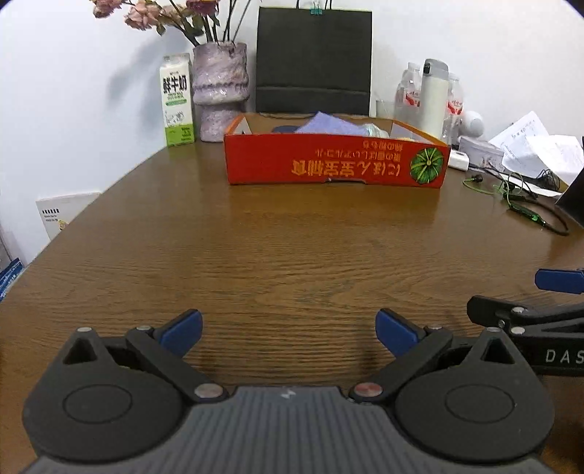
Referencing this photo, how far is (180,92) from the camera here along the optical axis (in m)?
0.54

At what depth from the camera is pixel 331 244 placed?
0.25 meters

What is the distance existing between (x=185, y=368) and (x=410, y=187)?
39.8cm

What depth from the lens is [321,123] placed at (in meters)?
0.43

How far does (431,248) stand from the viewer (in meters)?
0.25

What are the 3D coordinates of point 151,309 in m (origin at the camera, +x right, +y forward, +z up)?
(-0.104, 0.181, -0.048)

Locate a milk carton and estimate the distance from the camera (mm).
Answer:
(177, 100), 548 mm

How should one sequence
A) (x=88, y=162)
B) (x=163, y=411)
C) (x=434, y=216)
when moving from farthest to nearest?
(x=88, y=162) > (x=434, y=216) > (x=163, y=411)

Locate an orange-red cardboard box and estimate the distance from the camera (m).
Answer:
(336, 160), 0.354 m

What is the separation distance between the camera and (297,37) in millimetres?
469

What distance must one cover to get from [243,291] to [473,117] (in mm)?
773

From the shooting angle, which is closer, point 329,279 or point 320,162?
point 329,279

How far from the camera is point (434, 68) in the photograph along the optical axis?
45.1 cm

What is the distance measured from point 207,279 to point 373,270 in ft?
0.45

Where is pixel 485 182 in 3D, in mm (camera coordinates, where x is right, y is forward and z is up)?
(394, 438, 126)

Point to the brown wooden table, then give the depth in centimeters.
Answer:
(277, 248), 24.6 centimeters

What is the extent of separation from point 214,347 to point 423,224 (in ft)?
0.83

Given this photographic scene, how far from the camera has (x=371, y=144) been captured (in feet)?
1.11

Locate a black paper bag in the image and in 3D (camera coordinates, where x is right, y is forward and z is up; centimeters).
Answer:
(313, 61), at (5.1, 50.0, 40.2)

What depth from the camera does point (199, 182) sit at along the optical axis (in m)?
0.38

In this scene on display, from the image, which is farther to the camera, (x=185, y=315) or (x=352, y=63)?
(x=352, y=63)
